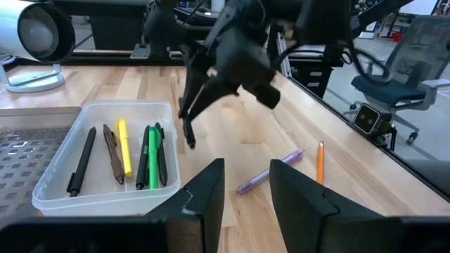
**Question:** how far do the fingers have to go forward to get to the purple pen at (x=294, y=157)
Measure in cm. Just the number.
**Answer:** 20.6

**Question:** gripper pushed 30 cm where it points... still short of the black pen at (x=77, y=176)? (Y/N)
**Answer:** N

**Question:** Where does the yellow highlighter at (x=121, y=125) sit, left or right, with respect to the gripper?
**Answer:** left

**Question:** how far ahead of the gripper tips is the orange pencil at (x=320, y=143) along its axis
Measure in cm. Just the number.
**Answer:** 25.1

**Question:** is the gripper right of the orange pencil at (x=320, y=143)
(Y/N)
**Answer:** N

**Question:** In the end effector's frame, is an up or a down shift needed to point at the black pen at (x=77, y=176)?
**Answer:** down

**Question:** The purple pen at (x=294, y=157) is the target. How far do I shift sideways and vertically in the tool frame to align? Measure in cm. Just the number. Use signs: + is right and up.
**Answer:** 8.9, -10.1

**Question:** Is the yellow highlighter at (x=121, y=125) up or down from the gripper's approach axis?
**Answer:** down

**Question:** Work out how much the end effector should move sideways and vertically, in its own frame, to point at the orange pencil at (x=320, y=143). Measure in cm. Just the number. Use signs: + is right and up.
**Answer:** 14.5, -9.7

